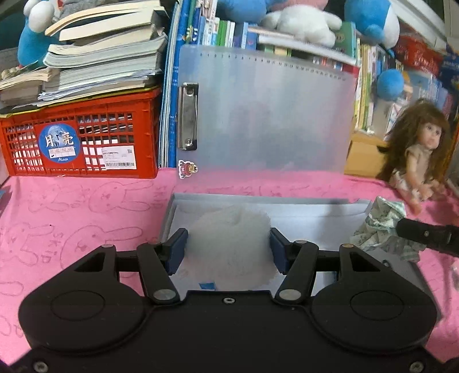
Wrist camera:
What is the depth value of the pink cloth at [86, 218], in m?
0.244
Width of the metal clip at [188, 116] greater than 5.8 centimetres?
no
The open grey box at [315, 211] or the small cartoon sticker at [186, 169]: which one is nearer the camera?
open grey box
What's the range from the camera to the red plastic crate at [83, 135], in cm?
29.2
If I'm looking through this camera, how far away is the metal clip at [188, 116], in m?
0.299
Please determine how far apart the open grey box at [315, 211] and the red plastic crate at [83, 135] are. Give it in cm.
38.3
